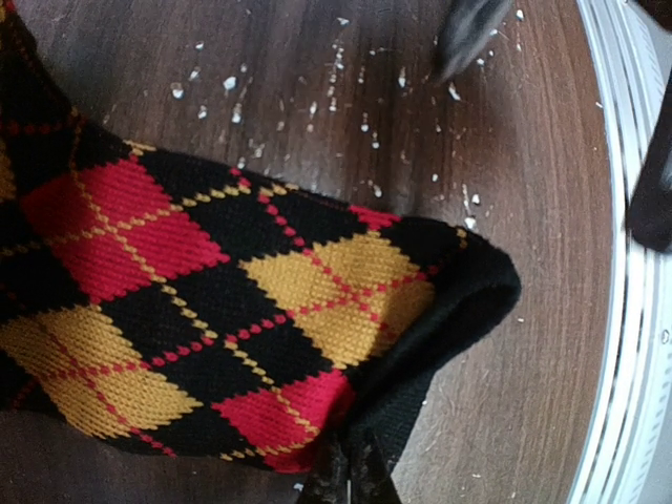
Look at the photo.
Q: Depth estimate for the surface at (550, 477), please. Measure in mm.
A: 135 millimetres
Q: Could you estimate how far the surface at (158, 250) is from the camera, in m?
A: 0.074 metres
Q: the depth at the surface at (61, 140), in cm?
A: 6.6 centimetres
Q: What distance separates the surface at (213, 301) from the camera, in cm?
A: 7.8 centimetres
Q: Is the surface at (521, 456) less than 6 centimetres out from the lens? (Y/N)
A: N
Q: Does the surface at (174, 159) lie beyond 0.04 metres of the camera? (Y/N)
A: Y
